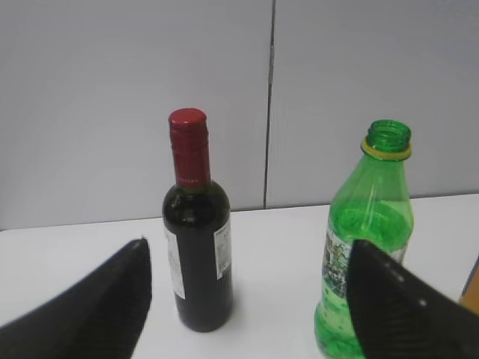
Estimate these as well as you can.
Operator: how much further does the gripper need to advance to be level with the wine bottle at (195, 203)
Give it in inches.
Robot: The approach-axis offset between the TCP and the wine bottle at (195, 203) is 6.6 inches.
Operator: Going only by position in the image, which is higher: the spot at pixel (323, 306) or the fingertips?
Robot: In the image, the fingertips appear higher than the spot at pixel (323, 306).
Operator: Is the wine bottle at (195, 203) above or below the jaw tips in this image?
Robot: In the image, the wine bottle at (195, 203) is above the jaw tips.
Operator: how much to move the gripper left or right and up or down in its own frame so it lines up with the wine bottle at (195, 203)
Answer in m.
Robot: The in-plane displacement from the gripper axis to the wine bottle at (195, 203) amounts to 0.041 meters left and 0.058 meters down.
